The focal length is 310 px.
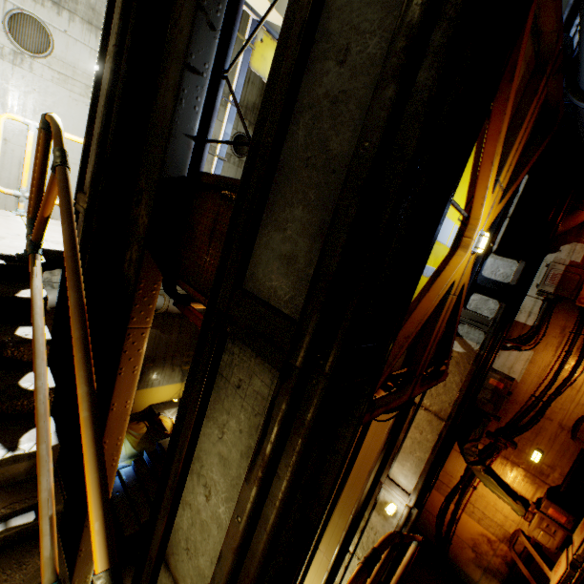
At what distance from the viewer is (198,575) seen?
153 cm

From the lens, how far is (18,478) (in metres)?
2.20

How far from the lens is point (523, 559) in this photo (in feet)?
18.4

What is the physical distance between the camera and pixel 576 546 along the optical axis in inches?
175

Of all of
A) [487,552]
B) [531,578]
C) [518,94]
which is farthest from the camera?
[487,552]

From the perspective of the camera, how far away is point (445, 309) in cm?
278

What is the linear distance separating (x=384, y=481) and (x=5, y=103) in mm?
10778

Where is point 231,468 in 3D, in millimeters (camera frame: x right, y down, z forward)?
(-276, 807, 1410)

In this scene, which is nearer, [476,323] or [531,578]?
[476,323]

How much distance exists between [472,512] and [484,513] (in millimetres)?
221

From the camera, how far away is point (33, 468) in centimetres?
224

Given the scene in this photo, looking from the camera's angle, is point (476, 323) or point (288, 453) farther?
point (476, 323)

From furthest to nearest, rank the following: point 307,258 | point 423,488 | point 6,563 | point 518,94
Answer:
point 423,488 → point 518,94 → point 6,563 → point 307,258

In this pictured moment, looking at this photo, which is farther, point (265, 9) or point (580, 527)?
point (580, 527)

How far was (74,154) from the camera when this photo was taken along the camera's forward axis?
7886mm

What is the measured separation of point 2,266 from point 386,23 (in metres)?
3.61

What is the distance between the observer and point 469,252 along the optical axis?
2.65 m

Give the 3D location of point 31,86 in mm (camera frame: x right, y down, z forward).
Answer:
(-5855, -4628, 6946)

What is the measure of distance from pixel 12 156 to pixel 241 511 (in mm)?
9483

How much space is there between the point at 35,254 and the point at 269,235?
2.63 metres

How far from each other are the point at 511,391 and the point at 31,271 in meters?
7.76

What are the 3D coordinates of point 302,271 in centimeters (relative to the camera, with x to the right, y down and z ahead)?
(4, -8, 119)

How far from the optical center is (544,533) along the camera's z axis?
208 inches
